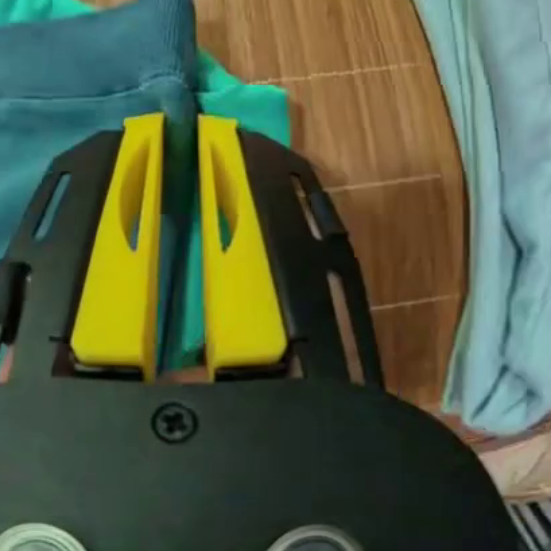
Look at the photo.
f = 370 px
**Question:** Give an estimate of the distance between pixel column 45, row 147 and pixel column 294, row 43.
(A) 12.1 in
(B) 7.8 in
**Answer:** (B)

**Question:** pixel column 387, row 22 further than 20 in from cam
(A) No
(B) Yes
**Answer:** (A)

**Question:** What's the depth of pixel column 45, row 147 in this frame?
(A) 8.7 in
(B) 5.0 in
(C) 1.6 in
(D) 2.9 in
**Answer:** (A)

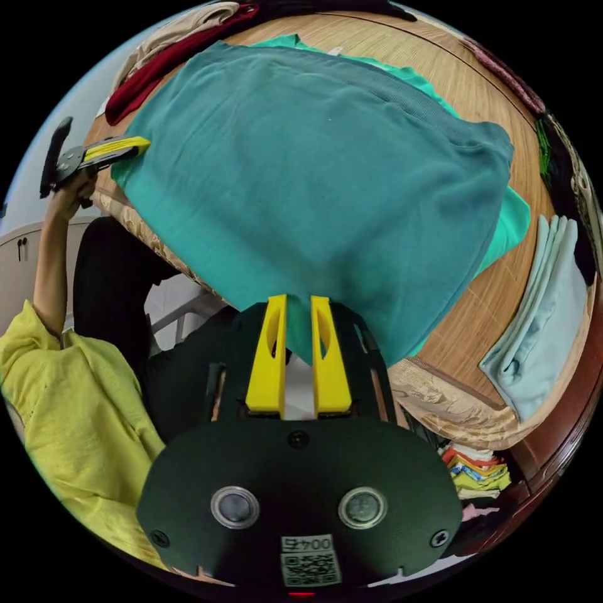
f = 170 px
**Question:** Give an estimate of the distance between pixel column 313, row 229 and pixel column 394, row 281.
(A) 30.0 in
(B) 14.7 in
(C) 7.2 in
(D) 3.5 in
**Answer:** (D)

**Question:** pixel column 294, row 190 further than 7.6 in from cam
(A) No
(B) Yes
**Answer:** (A)

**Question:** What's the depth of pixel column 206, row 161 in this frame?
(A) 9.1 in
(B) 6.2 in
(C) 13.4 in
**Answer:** (B)

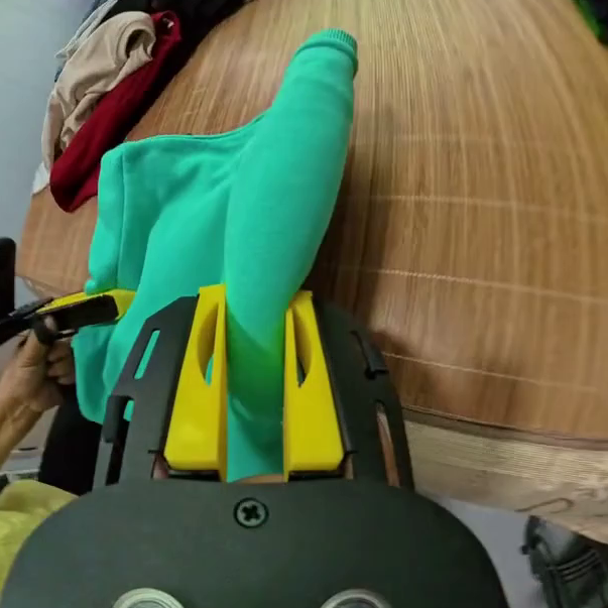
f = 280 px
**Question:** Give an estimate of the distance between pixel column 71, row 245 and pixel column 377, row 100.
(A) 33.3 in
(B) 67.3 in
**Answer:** (A)

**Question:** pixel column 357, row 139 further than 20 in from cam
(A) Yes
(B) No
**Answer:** (B)

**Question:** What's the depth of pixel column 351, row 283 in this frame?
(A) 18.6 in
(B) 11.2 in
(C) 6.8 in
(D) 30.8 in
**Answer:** (B)

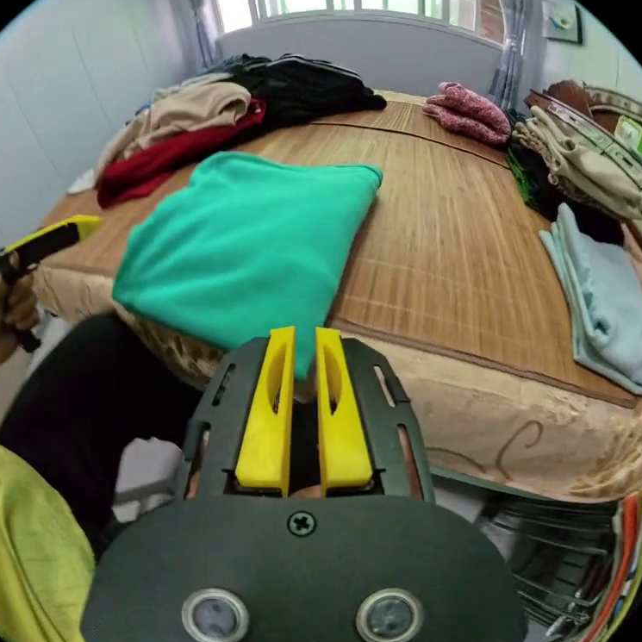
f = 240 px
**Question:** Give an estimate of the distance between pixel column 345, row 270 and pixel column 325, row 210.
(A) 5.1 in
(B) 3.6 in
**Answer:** (B)

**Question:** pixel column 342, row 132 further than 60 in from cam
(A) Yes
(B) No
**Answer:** (B)

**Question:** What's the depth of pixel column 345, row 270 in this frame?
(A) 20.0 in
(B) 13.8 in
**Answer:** (B)

